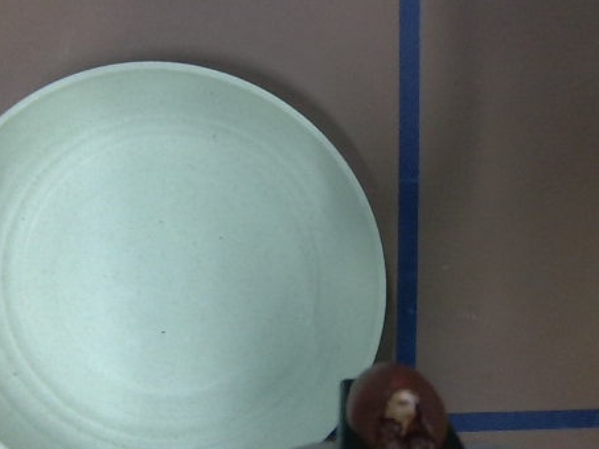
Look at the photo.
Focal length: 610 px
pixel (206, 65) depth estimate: 293 millimetres.
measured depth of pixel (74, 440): 308 millimetres.
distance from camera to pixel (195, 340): 306 millimetres.
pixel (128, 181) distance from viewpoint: 297 millimetres.
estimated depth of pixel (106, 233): 300 millimetres.
